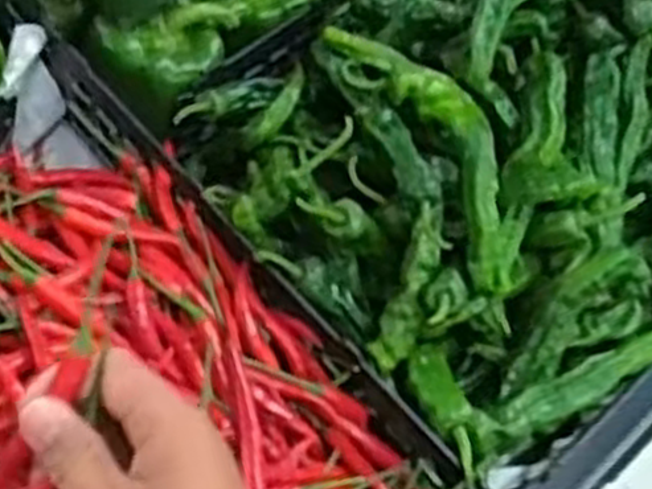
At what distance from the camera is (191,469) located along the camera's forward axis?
14.96 inches

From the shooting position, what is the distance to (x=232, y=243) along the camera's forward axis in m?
0.598

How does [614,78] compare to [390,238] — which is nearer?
[390,238]

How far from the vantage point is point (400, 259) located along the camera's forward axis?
0.610 m

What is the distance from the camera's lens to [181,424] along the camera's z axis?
1.279ft

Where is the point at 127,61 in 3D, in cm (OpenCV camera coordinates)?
(-12.0, -11.1, 62.8)

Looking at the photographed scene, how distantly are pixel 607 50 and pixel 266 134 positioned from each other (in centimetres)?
21.6

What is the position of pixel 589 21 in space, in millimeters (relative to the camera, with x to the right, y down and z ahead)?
(157, -136, 681)

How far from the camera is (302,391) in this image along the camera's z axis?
1.861 feet

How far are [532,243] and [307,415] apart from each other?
171 mm

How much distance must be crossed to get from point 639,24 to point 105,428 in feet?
1.398

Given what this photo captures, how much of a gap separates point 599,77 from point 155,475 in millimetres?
412

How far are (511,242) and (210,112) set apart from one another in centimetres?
18.8

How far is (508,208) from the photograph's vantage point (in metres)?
0.617

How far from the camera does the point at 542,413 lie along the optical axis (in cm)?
58.7

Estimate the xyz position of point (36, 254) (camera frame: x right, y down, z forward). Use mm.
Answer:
(-154, 5, 543)

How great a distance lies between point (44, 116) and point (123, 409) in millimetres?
325

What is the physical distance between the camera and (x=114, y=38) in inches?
24.85

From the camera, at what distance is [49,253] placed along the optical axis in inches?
21.31
